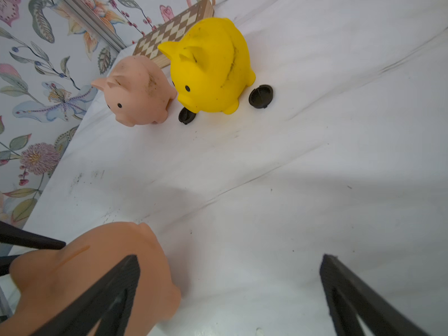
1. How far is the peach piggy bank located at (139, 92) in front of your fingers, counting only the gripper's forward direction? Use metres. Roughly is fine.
Approximately 0.26 metres.
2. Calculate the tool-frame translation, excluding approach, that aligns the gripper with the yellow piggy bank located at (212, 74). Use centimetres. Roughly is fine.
It's 2 centimetres to the left and 7 centimetres up.
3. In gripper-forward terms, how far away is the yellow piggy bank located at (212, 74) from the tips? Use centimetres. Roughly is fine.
Estimated 18 centimetres.
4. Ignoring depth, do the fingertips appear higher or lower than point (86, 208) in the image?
The fingertips are lower in the image.
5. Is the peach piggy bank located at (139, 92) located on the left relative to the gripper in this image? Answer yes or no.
Yes.
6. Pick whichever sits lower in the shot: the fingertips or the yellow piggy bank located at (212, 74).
The fingertips are lower in the shot.
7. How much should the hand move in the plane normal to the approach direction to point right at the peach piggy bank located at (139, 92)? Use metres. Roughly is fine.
To line the gripper up with the peach piggy bank located at (139, 92) in its own frame, it should move 0.15 metres to the left and 0.04 metres up.
